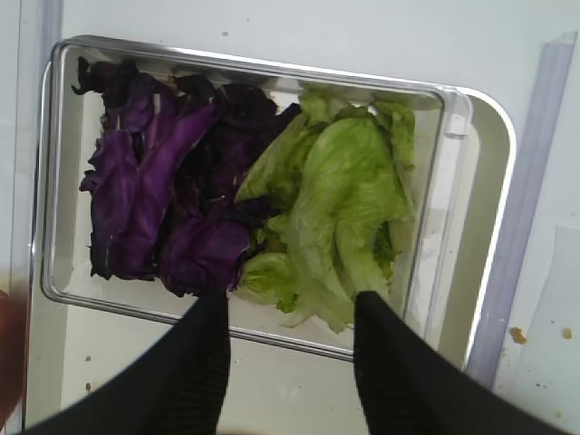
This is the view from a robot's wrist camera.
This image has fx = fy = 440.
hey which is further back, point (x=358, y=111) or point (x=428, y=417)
point (x=358, y=111)
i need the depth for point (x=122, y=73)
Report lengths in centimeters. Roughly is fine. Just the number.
24
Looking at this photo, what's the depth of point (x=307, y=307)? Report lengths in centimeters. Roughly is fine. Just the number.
24
